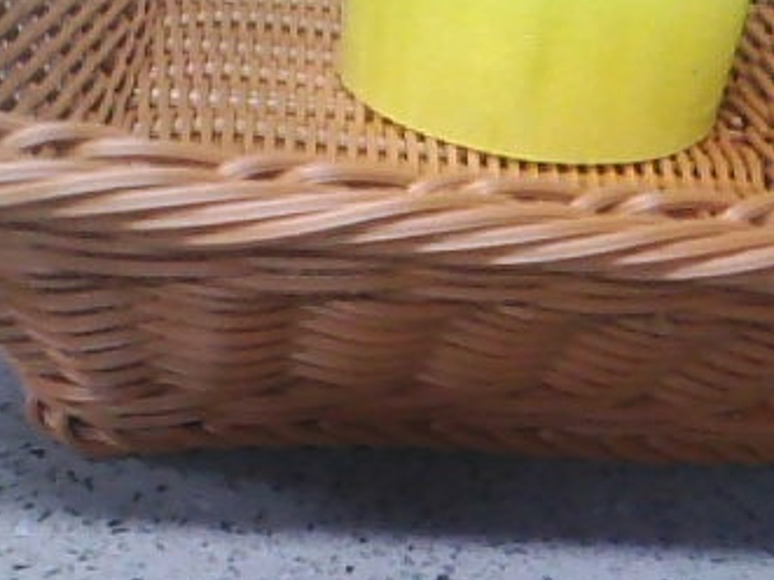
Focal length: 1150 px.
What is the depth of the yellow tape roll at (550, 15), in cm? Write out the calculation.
Actual size ≈ 10.4 cm
Edges: (342, 24), (742, 24)
Size in pixels = 742 − 342 = 400 px
Depth = focal length × actual size ÷ size in pixels = 1150 × 10.4 ÷ 400 = 29.9 cm
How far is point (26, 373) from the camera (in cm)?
18.1
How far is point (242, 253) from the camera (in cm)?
15.1
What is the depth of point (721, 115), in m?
0.337
